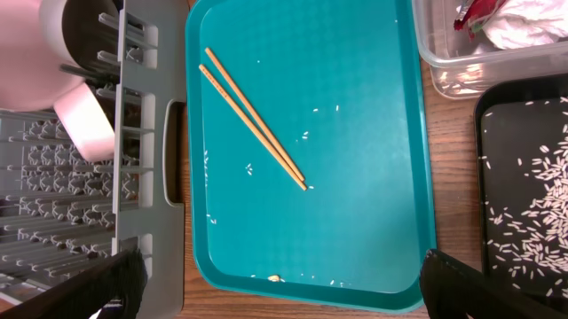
I'm aiming for the black tray at 521,128: left or right from here? right
What lateral correction lines the TCP up with the thin light-wood chopstick at 206,72 in inches? Just the number. Positive means right. -4
After going 7 in forward, am I still short of the thin light-wood chopstick at 206,72? Reply YES or NO. YES.
how far do the fingers have to go forward to get to the black tray at 521,128
Report lengths in inches. Just the number. 7
Should the arm shift up or down, in the image from its camera, to be aimed at the thin light-wood chopstick at 206,72? up
